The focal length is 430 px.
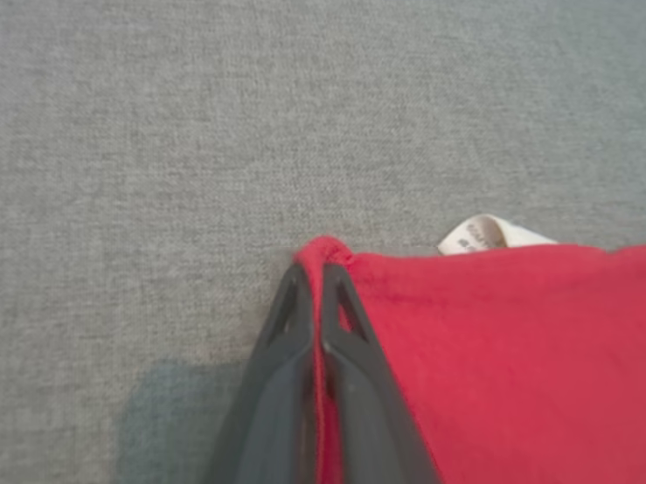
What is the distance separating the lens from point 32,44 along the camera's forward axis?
11.3 centimetres

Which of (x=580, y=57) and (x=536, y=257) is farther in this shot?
(x=580, y=57)

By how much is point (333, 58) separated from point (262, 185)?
2.14 inches

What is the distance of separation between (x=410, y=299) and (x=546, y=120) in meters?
0.089

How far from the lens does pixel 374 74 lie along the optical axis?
0.137 metres

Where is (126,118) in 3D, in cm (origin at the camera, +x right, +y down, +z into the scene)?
(-5.1, -3.2, 11.0)

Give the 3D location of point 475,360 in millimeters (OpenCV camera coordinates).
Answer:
(37, 29, 103)

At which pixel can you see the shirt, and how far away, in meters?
(597, 367), 0.109 meters

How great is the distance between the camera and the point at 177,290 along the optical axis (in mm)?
95

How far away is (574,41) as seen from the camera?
0.575 ft

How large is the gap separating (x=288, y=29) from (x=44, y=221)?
9.2 centimetres

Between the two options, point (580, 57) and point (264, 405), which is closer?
point (264, 405)

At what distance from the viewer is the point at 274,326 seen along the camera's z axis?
0.084 metres

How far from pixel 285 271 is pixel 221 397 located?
31 millimetres

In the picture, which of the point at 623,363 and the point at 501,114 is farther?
the point at 501,114

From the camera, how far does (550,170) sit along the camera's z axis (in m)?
0.138

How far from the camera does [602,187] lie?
0.141m

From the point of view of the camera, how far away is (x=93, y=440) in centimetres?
8.1
